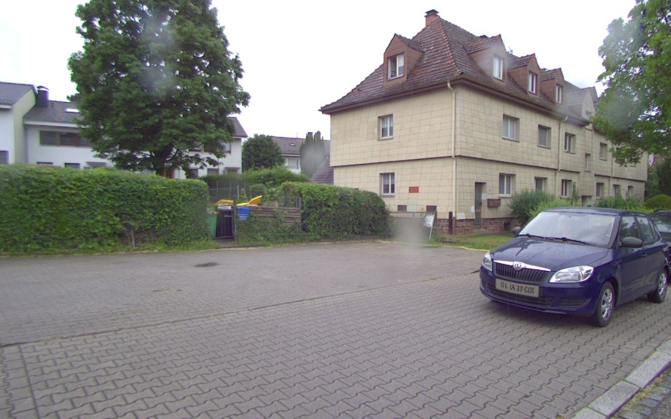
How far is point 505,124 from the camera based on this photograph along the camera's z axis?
65.1ft

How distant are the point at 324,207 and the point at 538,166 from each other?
41.8ft

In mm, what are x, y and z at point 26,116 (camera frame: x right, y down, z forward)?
(-26120, -7543, 37266)

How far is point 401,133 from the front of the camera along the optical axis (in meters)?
19.4

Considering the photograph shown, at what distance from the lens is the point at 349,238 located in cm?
1681

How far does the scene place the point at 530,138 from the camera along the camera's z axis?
21.0 metres

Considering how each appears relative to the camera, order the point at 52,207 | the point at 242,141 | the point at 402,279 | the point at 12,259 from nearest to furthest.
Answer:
the point at 402,279
the point at 12,259
the point at 52,207
the point at 242,141

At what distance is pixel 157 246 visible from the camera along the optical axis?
39.5 ft

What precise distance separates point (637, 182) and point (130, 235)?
3722cm

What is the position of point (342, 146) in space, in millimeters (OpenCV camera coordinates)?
(382, -3186, 22537)

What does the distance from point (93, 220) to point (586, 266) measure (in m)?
11.1

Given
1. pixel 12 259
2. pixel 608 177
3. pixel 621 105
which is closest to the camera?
pixel 12 259

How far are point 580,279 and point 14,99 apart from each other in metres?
41.6

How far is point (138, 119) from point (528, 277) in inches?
1085

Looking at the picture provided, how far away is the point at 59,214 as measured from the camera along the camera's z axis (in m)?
10.8

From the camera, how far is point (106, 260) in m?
9.79

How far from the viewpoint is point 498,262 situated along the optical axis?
5603 mm

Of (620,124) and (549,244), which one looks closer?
(549,244)

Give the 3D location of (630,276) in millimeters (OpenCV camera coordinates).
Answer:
(3938, 859, 5520)

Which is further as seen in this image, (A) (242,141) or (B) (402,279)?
(A) (242,141)

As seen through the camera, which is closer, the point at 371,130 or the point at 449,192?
the point at 449,192

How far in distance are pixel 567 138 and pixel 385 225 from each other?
622 inches

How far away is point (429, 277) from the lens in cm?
800
